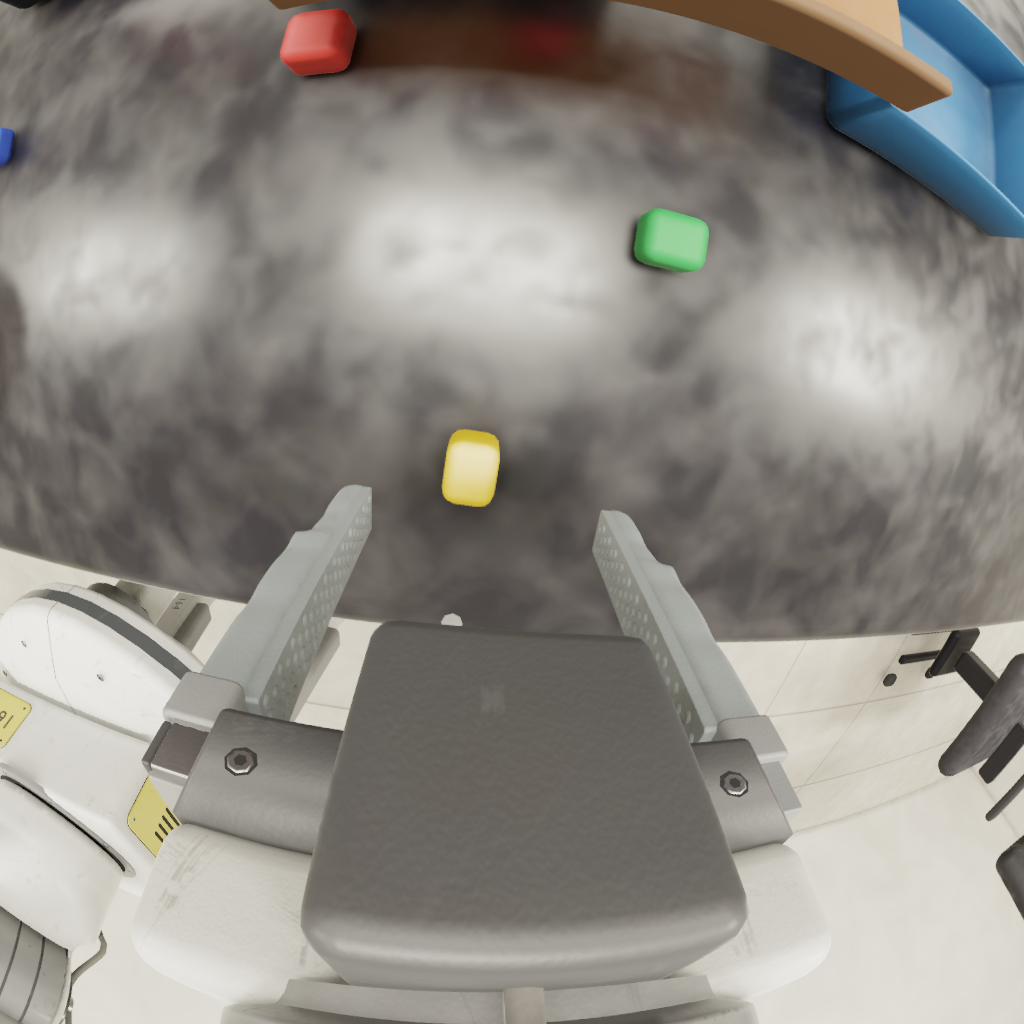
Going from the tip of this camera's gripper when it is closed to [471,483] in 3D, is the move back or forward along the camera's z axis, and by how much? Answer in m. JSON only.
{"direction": "forward", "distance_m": 0.025}

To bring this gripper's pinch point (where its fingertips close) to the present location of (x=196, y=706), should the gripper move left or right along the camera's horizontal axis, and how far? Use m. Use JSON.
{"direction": "left", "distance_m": 0.042}

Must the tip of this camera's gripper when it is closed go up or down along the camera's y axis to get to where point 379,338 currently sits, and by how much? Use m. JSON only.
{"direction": "up", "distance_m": 0.078}

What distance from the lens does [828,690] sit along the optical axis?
4.818 ft

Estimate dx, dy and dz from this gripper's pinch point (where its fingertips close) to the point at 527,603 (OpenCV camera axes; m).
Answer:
(0.018, 0.047, 0.085)

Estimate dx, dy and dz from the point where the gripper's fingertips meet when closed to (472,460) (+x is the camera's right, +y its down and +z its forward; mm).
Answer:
(-6, -23, 21)

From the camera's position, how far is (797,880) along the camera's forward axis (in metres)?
0.039

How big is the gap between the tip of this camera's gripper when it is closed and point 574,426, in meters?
0.072

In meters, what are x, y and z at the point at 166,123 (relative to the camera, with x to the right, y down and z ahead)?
(-0.170, -0.191, 0.134)

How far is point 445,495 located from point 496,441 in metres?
0.032

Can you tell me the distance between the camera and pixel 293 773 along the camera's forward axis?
0.163 feet

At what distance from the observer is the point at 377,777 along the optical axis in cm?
3.1

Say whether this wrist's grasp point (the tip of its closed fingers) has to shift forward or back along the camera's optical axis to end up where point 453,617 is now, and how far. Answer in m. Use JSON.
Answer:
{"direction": "back", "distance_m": 0.116}

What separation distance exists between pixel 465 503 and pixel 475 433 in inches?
1.21

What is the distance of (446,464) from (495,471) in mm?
20

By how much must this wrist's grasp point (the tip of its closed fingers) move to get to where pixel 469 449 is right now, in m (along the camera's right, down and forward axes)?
(-0.007, -0.028, 0.020)

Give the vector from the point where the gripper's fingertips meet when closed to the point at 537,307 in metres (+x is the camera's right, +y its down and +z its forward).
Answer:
(0.020, -0.090, 0.022)

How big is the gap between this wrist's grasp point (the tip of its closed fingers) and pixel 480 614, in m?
0.102

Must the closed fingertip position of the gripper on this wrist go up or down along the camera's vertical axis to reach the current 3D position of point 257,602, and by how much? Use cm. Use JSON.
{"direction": "down", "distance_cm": 1.7}

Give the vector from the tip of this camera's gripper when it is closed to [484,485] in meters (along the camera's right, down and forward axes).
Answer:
(-0.002, -0.013, 0.026)
